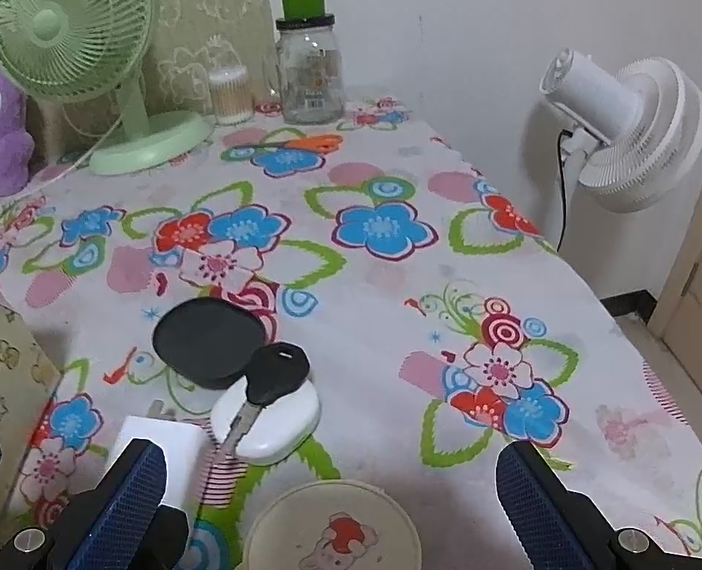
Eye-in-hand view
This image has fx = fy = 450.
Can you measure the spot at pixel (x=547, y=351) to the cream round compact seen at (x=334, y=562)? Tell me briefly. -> Just about 6.7 inches.
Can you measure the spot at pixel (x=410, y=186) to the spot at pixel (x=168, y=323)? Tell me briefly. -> Just about 9.9 inches.
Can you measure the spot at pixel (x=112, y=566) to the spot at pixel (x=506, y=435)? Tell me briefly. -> Just about 7.4 inches.
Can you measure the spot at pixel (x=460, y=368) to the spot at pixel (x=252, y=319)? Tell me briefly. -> Just about 4.8 inches.
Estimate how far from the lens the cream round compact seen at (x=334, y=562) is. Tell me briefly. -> 6.2 inches or so.
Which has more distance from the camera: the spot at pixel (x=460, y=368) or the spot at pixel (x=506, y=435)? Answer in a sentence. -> I think the spot at pixel (x=460, y=368).
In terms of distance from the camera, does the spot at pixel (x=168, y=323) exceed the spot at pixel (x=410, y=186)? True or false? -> false
